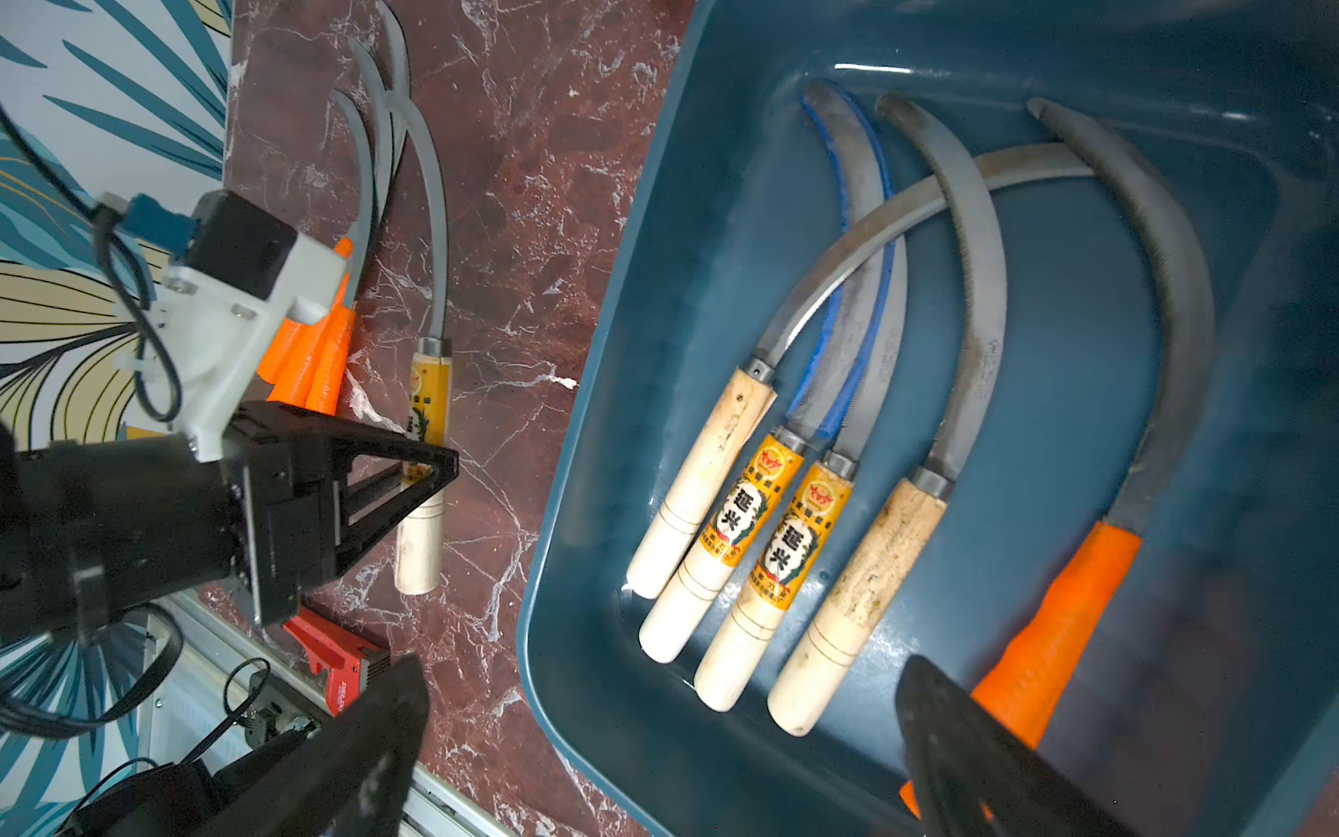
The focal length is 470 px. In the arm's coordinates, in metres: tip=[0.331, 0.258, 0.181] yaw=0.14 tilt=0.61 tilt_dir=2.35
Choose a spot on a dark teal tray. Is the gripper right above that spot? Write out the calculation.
Dark teal tray: at (1206, 684)
Spot straight below the gripper: (775, 529)
Gap right in the image ~ 0.146 m
Gap up in the image ~ -0.033 m
Image right, in the arm's axes = (cos(yaw), sin(yaw)) = (cos(0.14), sin(0.14)) = (0.990, 0.140)
Image up, in the arm's axes = (-sin(yaw), cos(yaw)) = (-0.140, 0.990)
Move = gap right * image right + gap up * image up = 0.146 * (0.990, 0.140) + (-0.033) * (-0.140, 0.990) = (0.149, -0.012) m
Goal = tip + move = (0.331, 0.258) + (0.149, -0.012) = (0.480, 0.246) m
Length of the move = sqrt(0.149**2 + (-0.012)**2) = 0.149 m
Lined up (within 0.02 m)? 0.149 >= 0.02, so no
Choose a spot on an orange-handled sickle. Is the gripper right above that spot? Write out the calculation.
Orange-handled sickle: at (1025, 684)
Spot straight below the gripper: (775, 529)
Gap right in the image ~ 0.102 m
Gap up in the image ~ -0.054 m
Image right, in the arm's axes = (cos(yaw), sin(yaw)) = (cos(0.14), sin(0.14)) = (0.990, 0.140)
Image up, in the arm's axes = (-sin(yaw), cos(yaw)) = (-0.140, 0.990)
Move = gap right * image right + gap up * image up = 0.102 * (0.990, 0.140) + (-0.054) * (-0.140, 0.990) = (0.109, -0.039) m
Goal = tip + move = (0.331, 0.258) + (0.109, -0.039) = (0.440, 0.219) m
Length of the move = sqrt(0.109**2 + (-0.039)**2) = 0.116 m
Lined up (within 0.02 m)? 0.116 >= 0.02, so no
